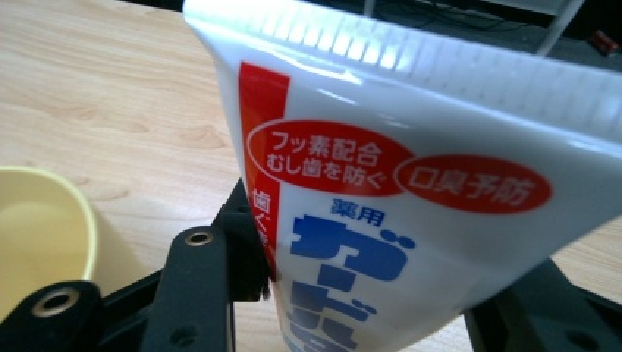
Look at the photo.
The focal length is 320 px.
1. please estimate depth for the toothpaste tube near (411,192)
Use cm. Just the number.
5.0
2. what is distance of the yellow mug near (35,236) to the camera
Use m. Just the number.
0.137
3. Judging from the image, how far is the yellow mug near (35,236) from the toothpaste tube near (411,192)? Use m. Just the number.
0.162
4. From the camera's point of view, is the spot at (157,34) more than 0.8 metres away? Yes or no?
No
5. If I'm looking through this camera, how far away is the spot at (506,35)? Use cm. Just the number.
157.6
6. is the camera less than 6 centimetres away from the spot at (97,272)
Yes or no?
No
